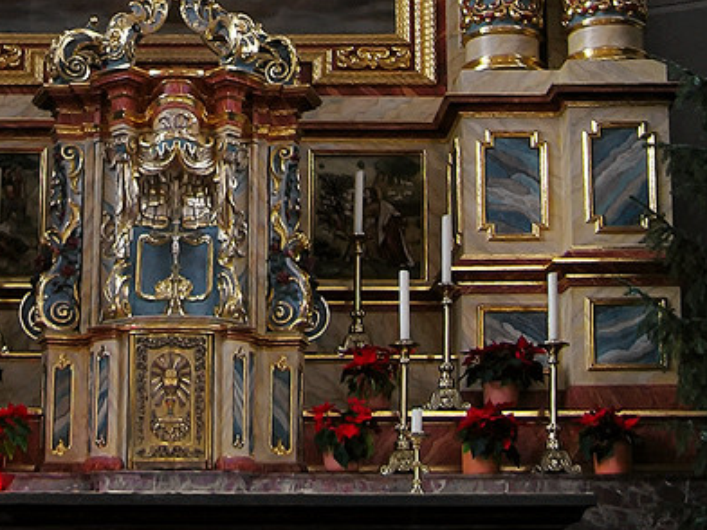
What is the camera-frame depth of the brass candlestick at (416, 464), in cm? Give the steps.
Opposite edges: (416, 426), (418, 494)
Real size across the line of sight ≈ 25.9 cm
Size in the image = sqrt((418 - 416)^2 + (494 - 426)^2) = 68 px
Focal length ≈ 2700 px
Depth = focal length * real size / size in the image = 2700 * 25.9 / 68 = 1028.4 cm
